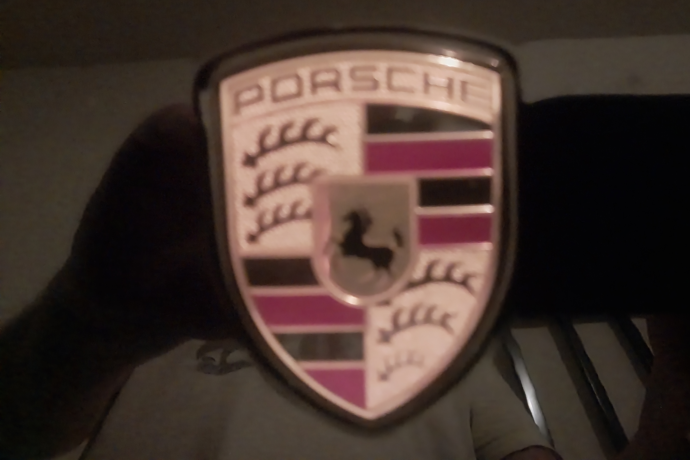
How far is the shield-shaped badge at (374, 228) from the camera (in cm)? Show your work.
Edge pixels: (359, 31), (362, 426)
Real size ≈ 6.6 cm
Size in the image = √((362 − 359)² + (426 − 31)²) = 395 px
Focal length ≈ 580 px
Depth = focal length × real size ÷ size in the image = 580 × 6.6 ÷ 395 = 9.7 cm
